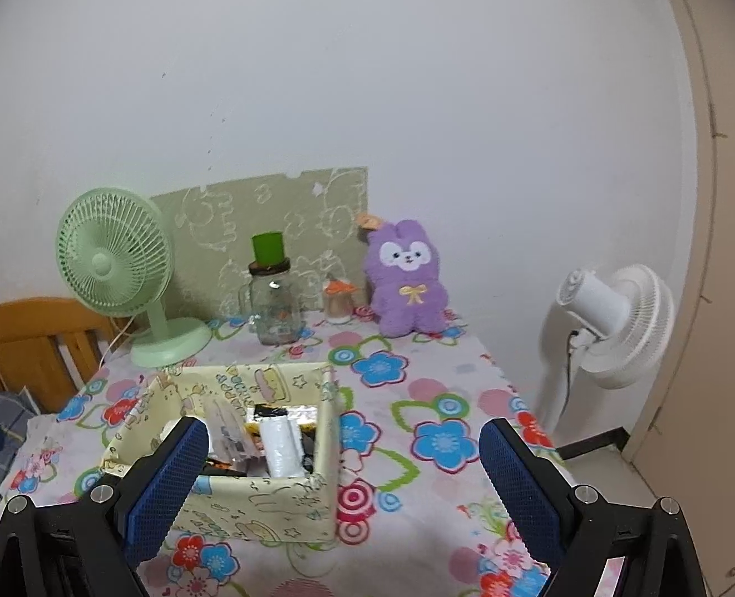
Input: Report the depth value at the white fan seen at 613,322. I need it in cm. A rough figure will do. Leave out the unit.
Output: 59
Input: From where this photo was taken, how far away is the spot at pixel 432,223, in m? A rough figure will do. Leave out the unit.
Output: 0.68
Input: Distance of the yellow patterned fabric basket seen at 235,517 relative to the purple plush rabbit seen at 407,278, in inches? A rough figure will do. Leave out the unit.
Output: 18
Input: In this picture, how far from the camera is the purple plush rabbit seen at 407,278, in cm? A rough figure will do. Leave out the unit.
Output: 58
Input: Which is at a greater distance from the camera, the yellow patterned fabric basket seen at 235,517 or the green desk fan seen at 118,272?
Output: green desk fan
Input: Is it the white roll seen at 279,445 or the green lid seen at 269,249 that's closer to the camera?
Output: white roll
